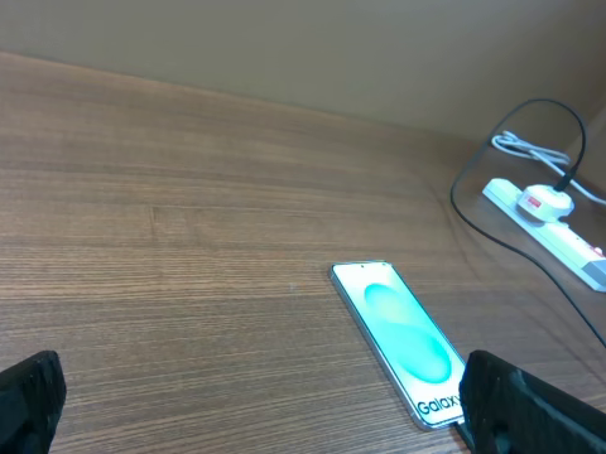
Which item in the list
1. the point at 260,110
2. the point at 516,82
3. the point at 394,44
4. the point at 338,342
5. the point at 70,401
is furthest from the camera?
the point at 516,82

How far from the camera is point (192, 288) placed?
29.2cm

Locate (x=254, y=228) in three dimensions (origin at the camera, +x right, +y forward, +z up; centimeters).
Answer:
(-4.5, 37.5, -0.2)

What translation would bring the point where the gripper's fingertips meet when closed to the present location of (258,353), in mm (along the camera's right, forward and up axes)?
(-21, 177, -51)

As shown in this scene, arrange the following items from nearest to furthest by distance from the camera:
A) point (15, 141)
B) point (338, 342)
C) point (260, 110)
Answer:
point (338, 342), point (15, 141), point (260, 110)

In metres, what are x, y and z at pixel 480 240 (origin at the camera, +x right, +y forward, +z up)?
(0.217, 0.525, -0.016)

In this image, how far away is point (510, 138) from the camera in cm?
88.5

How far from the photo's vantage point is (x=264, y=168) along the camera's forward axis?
46.5 cm

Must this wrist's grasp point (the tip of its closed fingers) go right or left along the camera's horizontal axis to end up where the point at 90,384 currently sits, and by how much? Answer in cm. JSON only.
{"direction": "left", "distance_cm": 10.7}

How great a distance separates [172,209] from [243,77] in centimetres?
32.1

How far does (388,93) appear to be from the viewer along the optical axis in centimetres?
71.2

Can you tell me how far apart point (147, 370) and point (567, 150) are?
1.04m

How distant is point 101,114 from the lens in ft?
1.41

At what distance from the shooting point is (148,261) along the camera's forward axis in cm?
29.6

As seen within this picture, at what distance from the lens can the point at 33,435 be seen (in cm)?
7.8

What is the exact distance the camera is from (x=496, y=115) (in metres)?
0.84

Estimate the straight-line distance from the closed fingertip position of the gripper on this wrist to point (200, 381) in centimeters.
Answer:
16.5

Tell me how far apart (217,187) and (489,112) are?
646 millimetres

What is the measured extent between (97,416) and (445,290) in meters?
0.32

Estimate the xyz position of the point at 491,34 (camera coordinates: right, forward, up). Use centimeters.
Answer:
(31.1, 70.5, 32.0)

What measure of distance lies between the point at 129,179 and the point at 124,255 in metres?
0.10

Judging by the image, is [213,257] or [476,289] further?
[476,289]

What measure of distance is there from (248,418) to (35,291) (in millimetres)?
153

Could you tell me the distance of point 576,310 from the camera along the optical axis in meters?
0.48

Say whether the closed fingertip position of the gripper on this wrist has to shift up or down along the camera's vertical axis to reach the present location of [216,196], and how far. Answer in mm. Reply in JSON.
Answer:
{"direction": "up", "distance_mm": 64}

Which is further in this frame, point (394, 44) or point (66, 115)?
point (394, 44)
